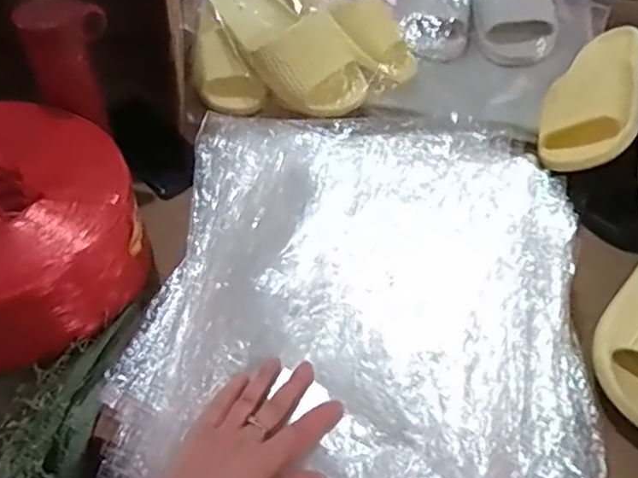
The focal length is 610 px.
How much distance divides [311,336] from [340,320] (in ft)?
0.101

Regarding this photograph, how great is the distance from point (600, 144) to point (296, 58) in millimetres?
369

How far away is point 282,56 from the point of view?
773mm

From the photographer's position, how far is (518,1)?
92.7 cm

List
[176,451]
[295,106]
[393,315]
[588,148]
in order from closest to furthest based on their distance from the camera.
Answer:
1. [176,451]
2. [393,315]
3. [588,148]
4. [295,106]

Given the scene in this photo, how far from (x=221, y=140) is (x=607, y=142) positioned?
42.5 centimetres

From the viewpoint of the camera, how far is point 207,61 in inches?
33.11

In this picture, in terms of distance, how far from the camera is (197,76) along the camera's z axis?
2.820 feet

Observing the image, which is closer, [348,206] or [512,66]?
[348,206]

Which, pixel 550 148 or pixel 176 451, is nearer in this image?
pixel 176 451

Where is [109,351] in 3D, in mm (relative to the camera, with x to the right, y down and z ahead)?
(-203, 109, 574)

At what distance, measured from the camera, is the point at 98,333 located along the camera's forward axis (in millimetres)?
581

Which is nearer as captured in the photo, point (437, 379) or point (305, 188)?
point (437, 379)

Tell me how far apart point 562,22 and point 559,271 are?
51.7cm

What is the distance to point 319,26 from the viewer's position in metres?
0.779

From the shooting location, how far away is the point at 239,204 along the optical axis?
60.7cm

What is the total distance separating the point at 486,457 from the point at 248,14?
59.8 centimetres

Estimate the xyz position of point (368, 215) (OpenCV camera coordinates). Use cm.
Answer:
(4.8, -2.3, 61.4)

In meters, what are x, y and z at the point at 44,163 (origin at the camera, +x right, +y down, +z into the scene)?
(-0.261, -0.072, 0.558)

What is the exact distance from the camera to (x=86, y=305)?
0.552 metres

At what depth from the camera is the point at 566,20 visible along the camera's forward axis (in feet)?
3.078

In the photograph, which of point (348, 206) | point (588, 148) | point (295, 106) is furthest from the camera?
point (295, 106)

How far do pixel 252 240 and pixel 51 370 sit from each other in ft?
0.743
